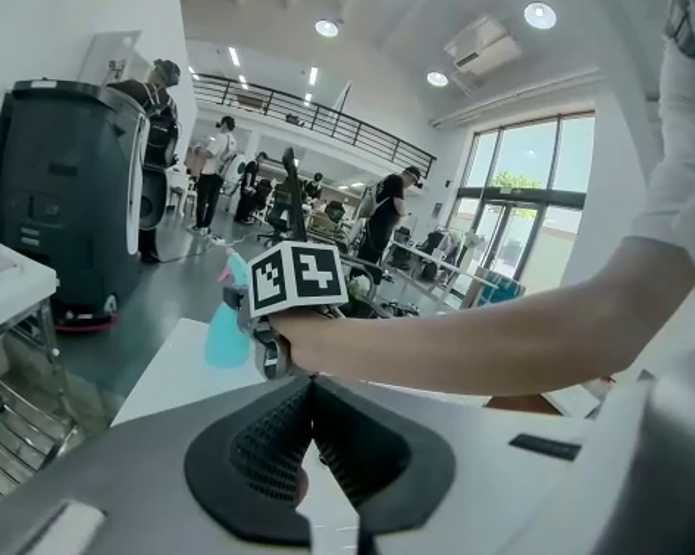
Q: Distance of point column 268, row 96 from the lens, in m? Just the number.
A: 4.33
Q: Compute the depth of point column 130, row 341 in camera coordinates. In m, please. Just the number.
A: 0.70
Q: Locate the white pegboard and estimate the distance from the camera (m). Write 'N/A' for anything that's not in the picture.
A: N/A
Q: Between the bottle at column 225, row 331 and point column 259, row 81, what's the distance, in m? Just the number. Write 'N/A' for anything that's not in the picture.
A: 6.84
